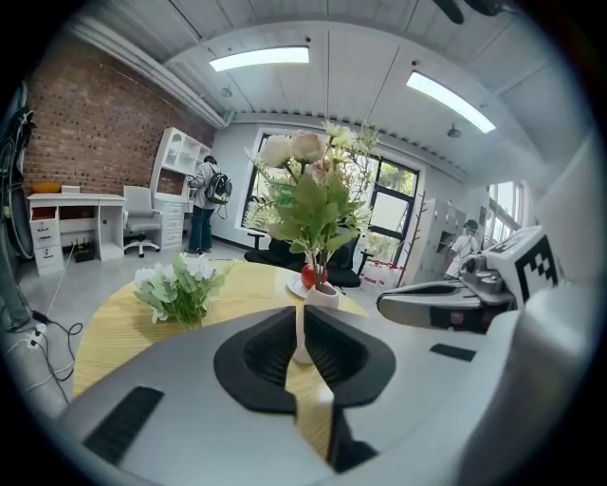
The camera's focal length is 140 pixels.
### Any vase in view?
Yep.

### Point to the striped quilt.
I can't answer that: there isn't a striped quilt in the photo.

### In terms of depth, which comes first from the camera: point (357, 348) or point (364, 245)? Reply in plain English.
Point (357, 348) is closest.

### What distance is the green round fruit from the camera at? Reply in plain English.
This image doesn't seem to have a green round fruit in it.

